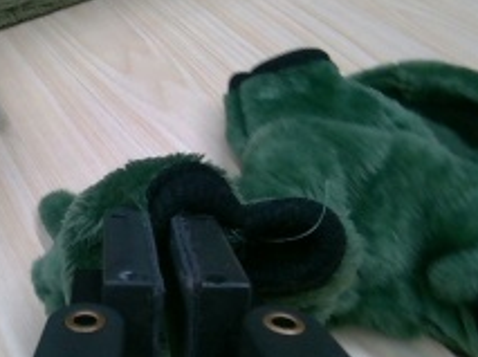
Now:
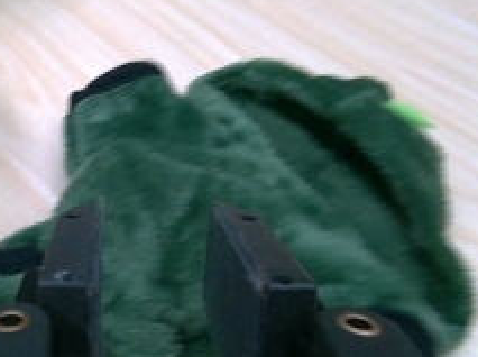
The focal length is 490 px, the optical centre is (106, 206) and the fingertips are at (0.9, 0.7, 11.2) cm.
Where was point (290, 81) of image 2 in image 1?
[448, 80]
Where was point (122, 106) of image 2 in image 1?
[295, 86]
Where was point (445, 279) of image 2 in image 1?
out of view
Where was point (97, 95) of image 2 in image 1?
[267, 75]
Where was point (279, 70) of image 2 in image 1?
[436, 69]
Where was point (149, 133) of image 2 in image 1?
[323, 110]
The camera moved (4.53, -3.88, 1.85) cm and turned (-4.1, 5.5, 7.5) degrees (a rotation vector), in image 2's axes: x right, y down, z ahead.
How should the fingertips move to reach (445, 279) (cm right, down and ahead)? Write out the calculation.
In image 1: out of view, so can't triangulate
Depth by eye ~ 18.3 cm
Right of the camera ~ 12.8 cm
Down from the camera ~ 2.8 cm
Offset = (right, down, depth) - fingertips = (12.8, 2.8, 18.3) - (0.9, 0.7, 11.2) = (11.9, 2.1, 7.1) cm
Would closing now pinch that exact spot? no
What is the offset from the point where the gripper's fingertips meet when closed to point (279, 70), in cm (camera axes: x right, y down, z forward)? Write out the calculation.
In image 1: (436, 69)
Lens distortion: small
With the camera's turn undone = (436, 69) rotated by (4.1, -5.5, -7.5) degrees = (357, 1)
Shift in x = 357 - 279 = 78 px
Pixels from centre = 357 - 106 = 251 px
Depth = (focal length * move right - pixels from centre * move ahead) / shift = (490 * 4.53 - 251 * 1.85) / 78 = (2219.7 - 464.35) / 78 = 1755.35 / 78 = 22.5 cm
Right of the camera = (x - centre x) * depth / focal length = (279 - 106) * 22.5 / 490 = 7.9 cm
Down from the camera = (y - centre y) * depth / focal length = (70 - 206) * 22.5 / 490 = -6.2 cm
Offset = (right, down, depth) - fingertips = (7.9, -6.2, 22.5) - (0.9, 0.7, 11.2) = (7.0, -6.9, 11.3) cm
Would closing now pinch that exact spot? no
